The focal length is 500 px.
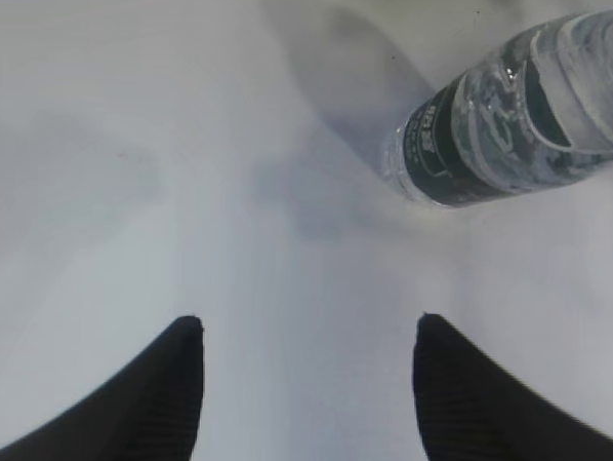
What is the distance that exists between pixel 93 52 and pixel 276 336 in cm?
17.7

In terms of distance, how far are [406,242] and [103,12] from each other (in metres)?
0.205

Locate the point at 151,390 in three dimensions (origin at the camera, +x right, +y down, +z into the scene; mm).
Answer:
(-26, 27, 85)

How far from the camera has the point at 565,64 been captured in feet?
0.512

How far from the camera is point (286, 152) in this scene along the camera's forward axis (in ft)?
0.911

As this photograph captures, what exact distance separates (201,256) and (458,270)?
0.146 m

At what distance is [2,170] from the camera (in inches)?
9.89

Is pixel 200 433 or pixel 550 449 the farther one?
pixel 200 433

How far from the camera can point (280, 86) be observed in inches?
11.00

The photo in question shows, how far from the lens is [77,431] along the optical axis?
2.89 inches

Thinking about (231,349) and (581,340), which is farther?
(581,340)

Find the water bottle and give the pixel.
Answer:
(516,116)

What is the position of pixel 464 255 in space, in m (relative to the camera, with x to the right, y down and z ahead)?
(0.091, 0.014, 0.293)

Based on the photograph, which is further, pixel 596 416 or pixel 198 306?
pixel 596 416

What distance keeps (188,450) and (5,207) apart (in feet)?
0.650

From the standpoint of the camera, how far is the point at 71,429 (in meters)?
0.074

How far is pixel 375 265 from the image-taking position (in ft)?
0.929

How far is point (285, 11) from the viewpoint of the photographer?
282mm
